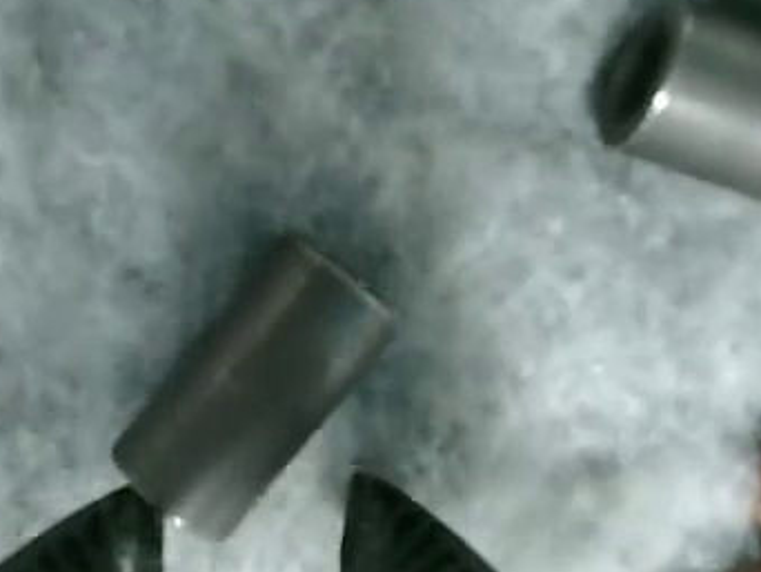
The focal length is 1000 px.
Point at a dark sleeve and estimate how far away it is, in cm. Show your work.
Pixel: (259, 386)
Endpoints: (158, 506), (347, 273)
Apparent size = sqrt((347 - 158)^2 + (506 - 273)^2) = 300 px
True size ≈ 3.5 cm
Depth = focal length * true size / apparent size = 1000 * 3.5 / 300 = 11.7 cm
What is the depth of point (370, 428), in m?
0.125
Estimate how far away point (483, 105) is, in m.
0.119
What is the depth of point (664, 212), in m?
0.123
